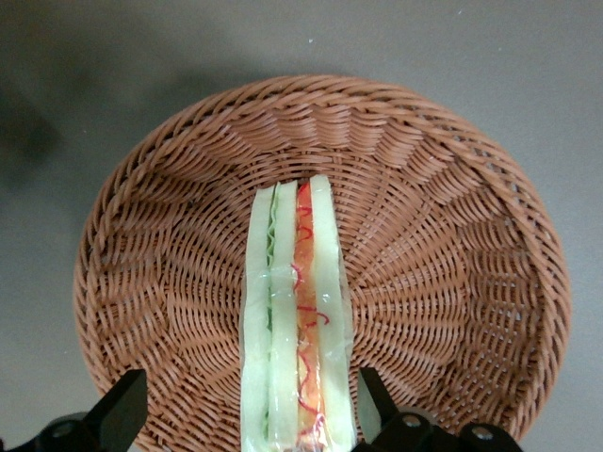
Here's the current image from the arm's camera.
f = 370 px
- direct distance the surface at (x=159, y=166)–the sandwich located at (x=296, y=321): 11 cm
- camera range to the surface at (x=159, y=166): 20 cm
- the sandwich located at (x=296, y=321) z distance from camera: 17 cm
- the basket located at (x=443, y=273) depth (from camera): 24 cm
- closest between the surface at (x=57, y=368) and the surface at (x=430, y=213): the surface at (x=430, y=213)
